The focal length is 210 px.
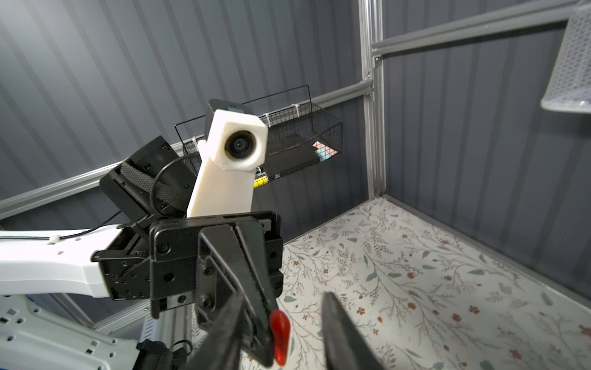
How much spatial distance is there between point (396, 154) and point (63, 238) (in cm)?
78.1

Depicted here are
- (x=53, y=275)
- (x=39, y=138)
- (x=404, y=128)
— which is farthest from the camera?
(x=404, y=128)

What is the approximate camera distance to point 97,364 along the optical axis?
10.86 inches

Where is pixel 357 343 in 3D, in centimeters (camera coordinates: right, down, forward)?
(2.0, 4.9, 7.2)

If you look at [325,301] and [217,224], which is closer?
[325,301]

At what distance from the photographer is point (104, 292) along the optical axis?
20.3 cm

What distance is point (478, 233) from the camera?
0.576 m

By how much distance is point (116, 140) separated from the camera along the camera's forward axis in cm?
46.0

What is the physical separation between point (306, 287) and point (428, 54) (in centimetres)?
61.9

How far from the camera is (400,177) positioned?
738mm

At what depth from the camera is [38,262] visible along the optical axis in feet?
0.616

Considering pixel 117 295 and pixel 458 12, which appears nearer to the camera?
pixel 117 295

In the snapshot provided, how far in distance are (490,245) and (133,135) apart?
90.3 centimetres

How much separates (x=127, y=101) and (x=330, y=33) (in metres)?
0.529

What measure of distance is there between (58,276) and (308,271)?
503 millimetres

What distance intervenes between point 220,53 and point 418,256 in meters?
0.684

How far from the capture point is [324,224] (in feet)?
2.494

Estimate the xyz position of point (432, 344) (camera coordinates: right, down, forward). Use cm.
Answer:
(25.2, 27.5, 40.8)

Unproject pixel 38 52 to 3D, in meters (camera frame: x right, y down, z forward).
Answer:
(-0.479, -0.229, 0.366)

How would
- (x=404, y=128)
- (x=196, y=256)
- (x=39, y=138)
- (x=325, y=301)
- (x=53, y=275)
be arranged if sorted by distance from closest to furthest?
(x=325, y=301)
(x=196, y=256)
(x=53, y=275)
(x=39, y=138)
(x=404, y=128)

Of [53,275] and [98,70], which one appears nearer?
[53,275]

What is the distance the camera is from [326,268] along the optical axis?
594 mm

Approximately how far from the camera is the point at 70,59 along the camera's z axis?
0.387 metres
